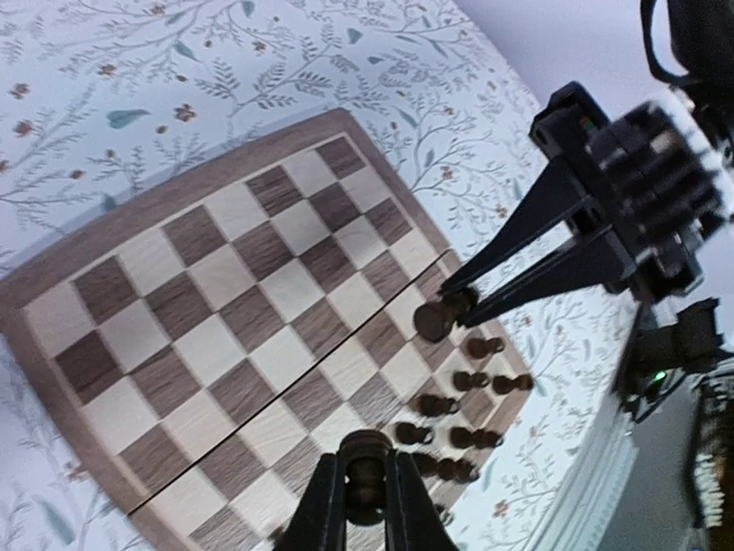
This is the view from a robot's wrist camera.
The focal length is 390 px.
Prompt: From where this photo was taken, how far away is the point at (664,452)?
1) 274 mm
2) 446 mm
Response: 2

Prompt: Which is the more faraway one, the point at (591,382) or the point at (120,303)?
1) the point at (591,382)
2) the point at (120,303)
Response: 1

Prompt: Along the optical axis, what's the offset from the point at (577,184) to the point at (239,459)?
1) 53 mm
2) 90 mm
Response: 1

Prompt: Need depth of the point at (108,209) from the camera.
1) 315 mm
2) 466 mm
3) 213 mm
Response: 3

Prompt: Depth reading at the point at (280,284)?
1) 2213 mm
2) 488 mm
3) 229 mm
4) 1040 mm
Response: 3

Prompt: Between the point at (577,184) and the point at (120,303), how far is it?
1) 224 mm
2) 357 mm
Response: 1

